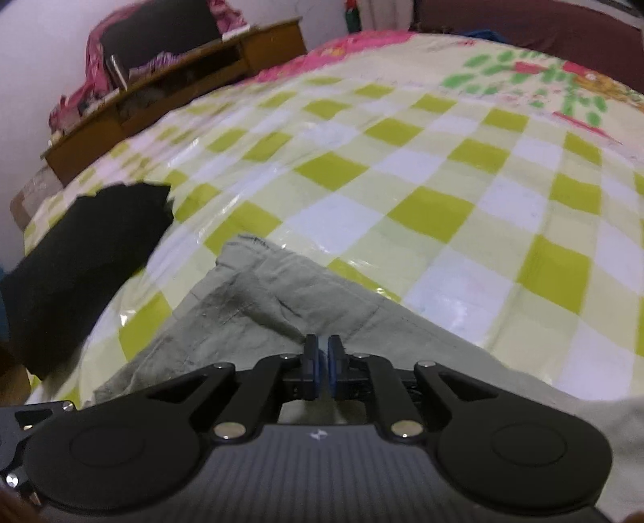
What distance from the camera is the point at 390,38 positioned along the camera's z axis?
873 millimetres

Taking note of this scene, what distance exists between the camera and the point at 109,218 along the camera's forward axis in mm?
274

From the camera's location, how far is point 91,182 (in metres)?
0.55

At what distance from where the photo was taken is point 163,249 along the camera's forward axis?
27.6 centimetres

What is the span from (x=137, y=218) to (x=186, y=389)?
0.28 m

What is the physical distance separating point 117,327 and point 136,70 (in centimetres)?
145.5

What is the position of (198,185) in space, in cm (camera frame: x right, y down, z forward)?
(-15.4, -9.6, 34.6)

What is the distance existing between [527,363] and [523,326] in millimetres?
24

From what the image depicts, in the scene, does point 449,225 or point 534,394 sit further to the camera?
point 449,225

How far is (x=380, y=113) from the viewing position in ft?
1.23

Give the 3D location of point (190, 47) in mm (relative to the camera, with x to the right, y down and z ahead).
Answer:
(-683, -1137, 1181)

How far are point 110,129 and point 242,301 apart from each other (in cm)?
128.1

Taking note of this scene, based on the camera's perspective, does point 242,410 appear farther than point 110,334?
No

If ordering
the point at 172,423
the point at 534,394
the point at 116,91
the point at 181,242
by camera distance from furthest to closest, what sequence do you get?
1. the point at 116,91
2. the point at 181,242
3. the point at 534,394
4. the point at 172,423

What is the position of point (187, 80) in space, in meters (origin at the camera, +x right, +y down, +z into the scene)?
(-0.634, -0.869, 1.138)

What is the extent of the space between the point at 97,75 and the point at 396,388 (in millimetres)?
1700

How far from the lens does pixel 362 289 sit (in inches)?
6.05

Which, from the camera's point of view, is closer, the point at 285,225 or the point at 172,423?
the point at 172,423

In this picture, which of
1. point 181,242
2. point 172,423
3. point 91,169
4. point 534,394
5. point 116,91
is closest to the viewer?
point 172,423

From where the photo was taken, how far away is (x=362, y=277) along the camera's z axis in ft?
0.64

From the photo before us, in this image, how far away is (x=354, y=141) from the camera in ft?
1.07

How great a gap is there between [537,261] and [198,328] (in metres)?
0.22

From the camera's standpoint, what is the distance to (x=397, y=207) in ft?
0.79
